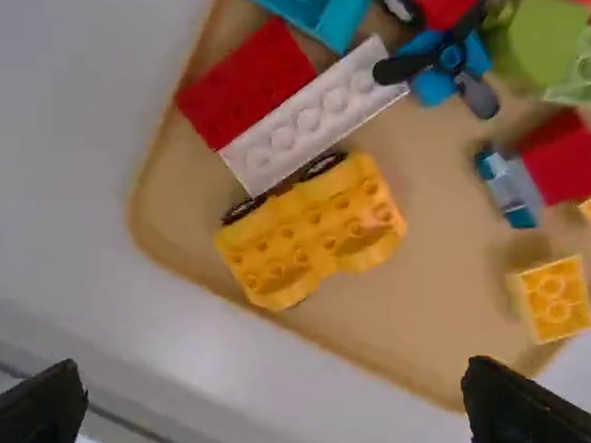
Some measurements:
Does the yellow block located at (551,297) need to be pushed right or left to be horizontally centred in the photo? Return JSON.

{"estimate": "left"}

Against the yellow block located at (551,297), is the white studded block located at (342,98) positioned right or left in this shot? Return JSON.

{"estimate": "left"}

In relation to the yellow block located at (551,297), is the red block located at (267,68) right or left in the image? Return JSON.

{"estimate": "left"}

